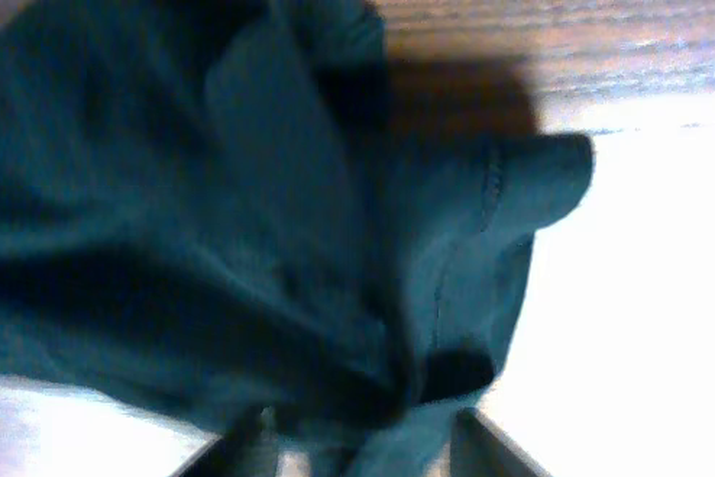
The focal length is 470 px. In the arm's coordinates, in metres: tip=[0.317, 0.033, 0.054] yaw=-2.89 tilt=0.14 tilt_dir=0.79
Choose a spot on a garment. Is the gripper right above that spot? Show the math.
Garment: at (188, 248)
Going straight down, the gripper lands at: (378, 314)
Offset right in the image ≈ -0.057 m
Offset up in the image ≈ 0.013 m
Image right, in the arm's axes = (cos(yaw), sin(yaw)) = (cos(-2.89), sin(-2.89)) = (-0.969, -0.249)
Image up, in the arm's axes = (-sin(yaw), cos(yaw)) = (0.249, -0.969)
Move = offset right × image right + offset up × image up = -0.057 × (-0.969, -0.249) + 0.013 × (0.249, -0.969) = (0.058, 0.002) m
Target = tip + move = (0.317, 0.033) + (0.058, 0.002) = (0.375, 0.035) m
Distance to move = √(0.058² + 0.002²) = 0.058 m
Lined up (within 0.02 m)? 0.058 ≥ 0.02, so no
